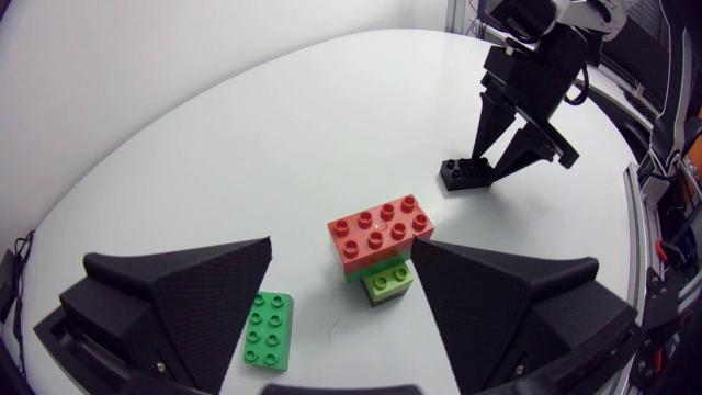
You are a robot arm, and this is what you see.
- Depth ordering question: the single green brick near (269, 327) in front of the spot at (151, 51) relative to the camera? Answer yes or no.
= yes
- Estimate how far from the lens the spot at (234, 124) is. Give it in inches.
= 15.3
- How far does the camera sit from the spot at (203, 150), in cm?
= 34.8
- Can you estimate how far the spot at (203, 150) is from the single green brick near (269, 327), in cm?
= 29.1
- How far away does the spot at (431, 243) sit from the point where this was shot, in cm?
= 9.5
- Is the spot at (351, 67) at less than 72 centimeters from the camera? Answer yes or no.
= yes
